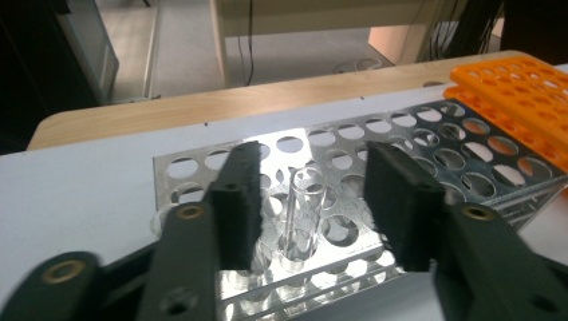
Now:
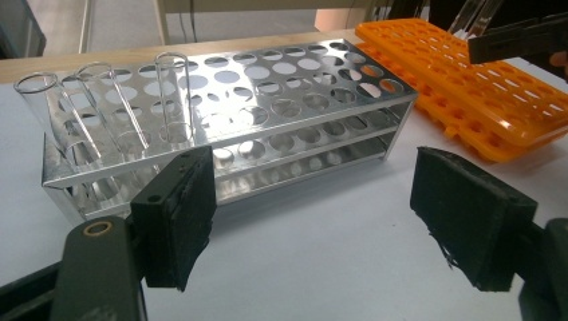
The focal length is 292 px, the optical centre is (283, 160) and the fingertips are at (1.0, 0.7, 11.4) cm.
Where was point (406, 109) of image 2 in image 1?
[552, 196]
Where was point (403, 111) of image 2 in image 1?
[547, 198]
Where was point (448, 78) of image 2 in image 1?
out of view
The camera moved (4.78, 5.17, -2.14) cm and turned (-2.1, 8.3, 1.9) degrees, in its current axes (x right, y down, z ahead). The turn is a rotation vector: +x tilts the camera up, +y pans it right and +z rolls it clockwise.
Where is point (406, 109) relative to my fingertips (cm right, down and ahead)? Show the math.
Match in image 1: (552, 196)
Lens distortion: small
Corrected for the turn = (552, 196) rotated by (2.1, -8.3, -1.9) degrees = (483, 175)
Disparity in x = 483 − 406 = 77 px
Pixels from centre = 483 − 283 = 200 px
Depth = (focal length × move right − pixels from centre × move ahead) / disparity = (292 × 4.78 − 200 × (-2.14)) / 77 = (1395.76 − (-428)) / 77 = 1823.76 / 77 = 23.7 cm
Right of the camera = (x − centre x) × depth / focal length = (406 − 283) × 23.7 / 292 = 10.0 cm
Down from the camera = (y − centre y) × depth / focal length = (109 − 160) × 23.7 / 292 = -4.1 cm
Offset = (right, down, depth) − fingertips = (10.0, -4.1, 23.7) − (1.0, 0.7, 11.4) = (9.0, -4.8, 12.3) cm
Between the fingers? no
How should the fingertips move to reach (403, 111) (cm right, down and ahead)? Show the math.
Match in image 1: (547, 198)
Lens distortion: small
Corrected for the turn = (547, 198) rotated by (2.1, -8.3, -1.9) degrees = (479, 177)
Disparity in x = 479 − 403 = 76 px
Pixels from centre = 479 − 283 = 196 px
Depth = (focal length × move right − pixels from centre × move ahead) / disparity = (292 × 4.78 − 196 × (-2.14)) / 76 = (1395.76 − (-419.44)) / 76 = 1815.2 / 76 = 23.9 cm
Right of the camera = (x − centre x) × depth / focal length = (403 − 283) × 23.9 / 292 = 9.8 cm
Down from the camera = (y − centre y) × depth / focal length = (111 − 160) × 23.9 / 292 = -4.0 cm
Offset = (right, down, depth) − fingertips = (9.8, -4.0, 23.9) − (1.0, 0.7, 11.4) = (8.8, -4.7, 12.5) cm
Between the fingers? no
